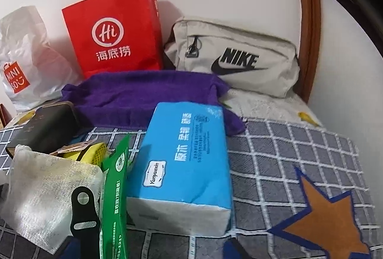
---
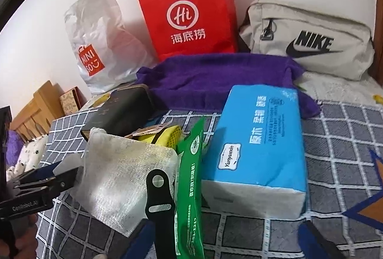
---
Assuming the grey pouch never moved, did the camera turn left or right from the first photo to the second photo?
left
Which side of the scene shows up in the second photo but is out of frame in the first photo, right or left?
left
